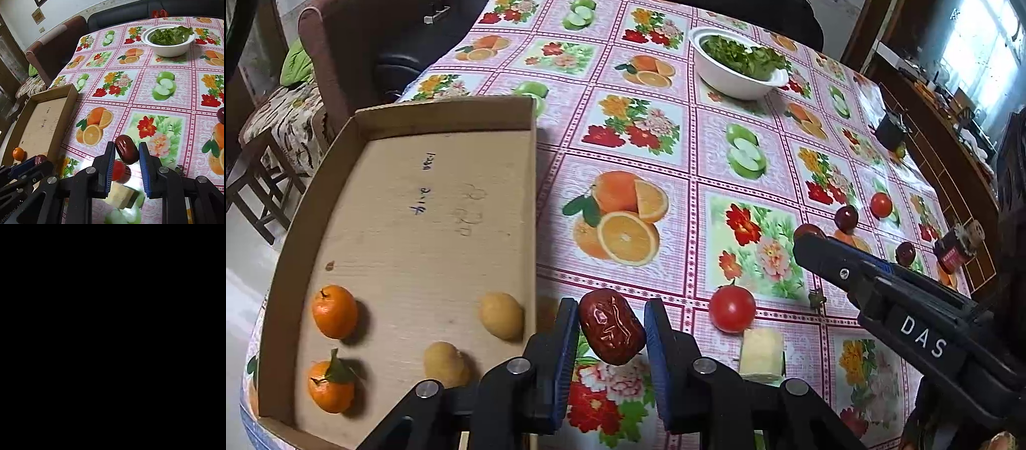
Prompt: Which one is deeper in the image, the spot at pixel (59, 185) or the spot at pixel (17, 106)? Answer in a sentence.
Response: Of the spot at pixel (17, 106) and the spot at pixel (59, 185), the one sitting further away is the spot at pixel (17, 106).

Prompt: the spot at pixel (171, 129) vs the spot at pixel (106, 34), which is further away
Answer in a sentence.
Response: From the camera's viewpoint, the farther of the spot at pixel (171, 129) and the spot at pixel (106, 34) is the spot at pixel (106, 34).

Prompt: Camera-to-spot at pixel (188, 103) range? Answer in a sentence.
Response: From where the picture was taken, the spot at pixel (188, 103) is about 20.2cm away.

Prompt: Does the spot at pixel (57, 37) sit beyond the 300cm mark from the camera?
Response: no

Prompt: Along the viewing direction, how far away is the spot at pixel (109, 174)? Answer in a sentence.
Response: In this image, the depth of the spot at pixel (109, 174) is roughly 8.1cm.

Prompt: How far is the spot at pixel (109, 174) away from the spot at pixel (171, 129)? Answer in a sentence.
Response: A string stretched from the spot at pixel (109, 174) to the spot at pixel (171, 129) would measure 14.5cm.

